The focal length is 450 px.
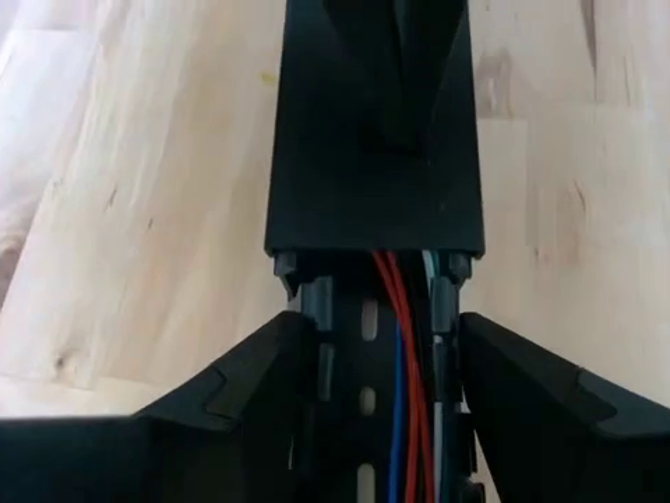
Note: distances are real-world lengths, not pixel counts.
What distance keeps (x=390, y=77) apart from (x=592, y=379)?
0.065m

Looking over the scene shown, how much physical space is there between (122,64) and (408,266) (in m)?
0.155

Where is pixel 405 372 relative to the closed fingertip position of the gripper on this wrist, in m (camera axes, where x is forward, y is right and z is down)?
(-0.009, 0.003, 0.006)

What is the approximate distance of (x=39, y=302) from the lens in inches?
6.08

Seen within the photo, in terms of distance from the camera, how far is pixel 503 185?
0.151 m

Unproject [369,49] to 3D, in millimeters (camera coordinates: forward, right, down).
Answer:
(86, 7, -39)

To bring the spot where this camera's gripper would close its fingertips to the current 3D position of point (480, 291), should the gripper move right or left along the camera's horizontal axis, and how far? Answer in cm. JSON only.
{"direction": "right", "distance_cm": 3.3}

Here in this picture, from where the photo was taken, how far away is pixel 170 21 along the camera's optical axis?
0.627 ft

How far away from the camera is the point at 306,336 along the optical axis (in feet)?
0.324

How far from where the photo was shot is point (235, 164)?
0.165 m

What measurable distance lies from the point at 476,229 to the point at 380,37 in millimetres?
45

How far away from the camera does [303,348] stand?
0.320 ft

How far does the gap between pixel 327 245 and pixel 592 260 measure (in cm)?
9.2

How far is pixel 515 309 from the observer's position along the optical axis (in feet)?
0.449

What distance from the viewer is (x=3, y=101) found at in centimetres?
18.5

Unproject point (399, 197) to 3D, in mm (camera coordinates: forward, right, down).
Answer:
(103, 15, -12)

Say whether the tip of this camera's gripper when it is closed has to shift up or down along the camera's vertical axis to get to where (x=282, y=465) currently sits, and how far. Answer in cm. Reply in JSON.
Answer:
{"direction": "down", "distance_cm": 2.0}

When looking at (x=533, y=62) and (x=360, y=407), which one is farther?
(x=533, y=62)

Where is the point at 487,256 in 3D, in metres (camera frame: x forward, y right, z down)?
(0.143, 0.049, 0.002)

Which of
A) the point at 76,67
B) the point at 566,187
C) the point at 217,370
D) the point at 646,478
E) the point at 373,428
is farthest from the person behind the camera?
the point at 76,67

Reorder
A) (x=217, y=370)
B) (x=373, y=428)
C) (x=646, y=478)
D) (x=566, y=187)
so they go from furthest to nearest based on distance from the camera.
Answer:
1. (x=566, y=187)
2. (x=373, y=428)
3. (x=217, y=370)
4. (x=646, y=478)

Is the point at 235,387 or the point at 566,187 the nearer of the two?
the point at 235,387

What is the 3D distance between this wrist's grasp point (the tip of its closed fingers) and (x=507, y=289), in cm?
5.2

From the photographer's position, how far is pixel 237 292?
148 millimetres

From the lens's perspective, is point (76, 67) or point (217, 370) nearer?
point (217, 370)

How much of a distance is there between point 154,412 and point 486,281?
0.109 metres

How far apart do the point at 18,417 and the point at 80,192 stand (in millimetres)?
78
